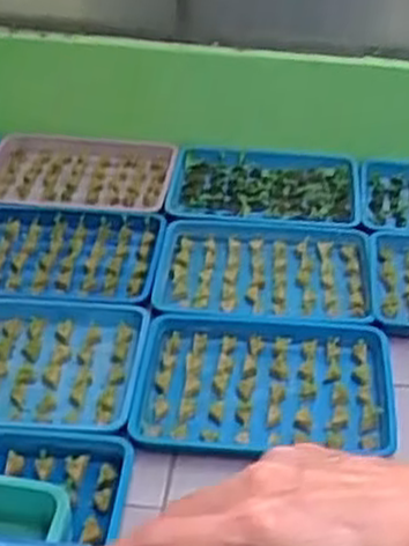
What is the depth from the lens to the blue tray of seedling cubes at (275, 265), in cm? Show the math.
Opposite edges: (157, 266), (369, 279)
Actual size across the view: about 40.2 cm
Apparent size = sqrt((369 - 157)^2 + (279 - 266)^2) = 212 px
Focal length: about 900 px
Distance = focal length * actual size / apparent size = 900 * 40.2 / 212 = 170.7 cm
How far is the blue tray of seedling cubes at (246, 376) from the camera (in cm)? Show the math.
Opposite edges: (136, 388), (395, 403)
Actual size across the view: about 42.0 cm
Apparent size = sqrt((395 - 136)^2 + (403 - 388)^2) = 259 px
Distance = focal length * actual size / apparent size = 900 * 42.0 / 259 = 145.9 cm
